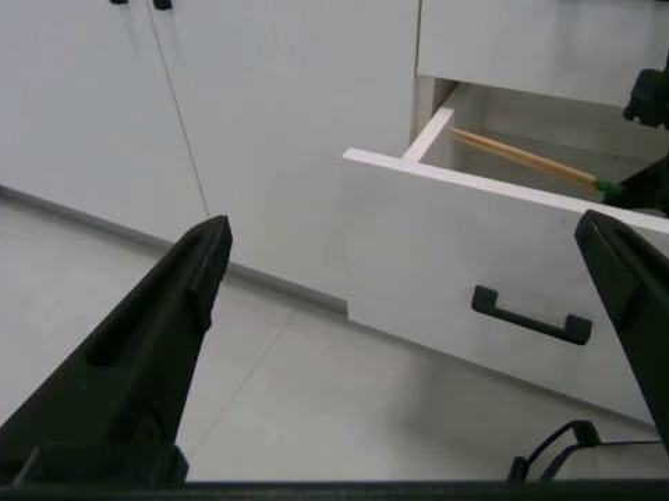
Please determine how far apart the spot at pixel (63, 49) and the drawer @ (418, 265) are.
69.2 centimeters
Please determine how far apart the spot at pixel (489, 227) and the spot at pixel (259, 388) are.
57.4 centimeters
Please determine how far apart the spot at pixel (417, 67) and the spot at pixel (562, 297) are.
30.2 centimeters
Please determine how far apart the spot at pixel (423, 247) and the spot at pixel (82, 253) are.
93.1 centimeters
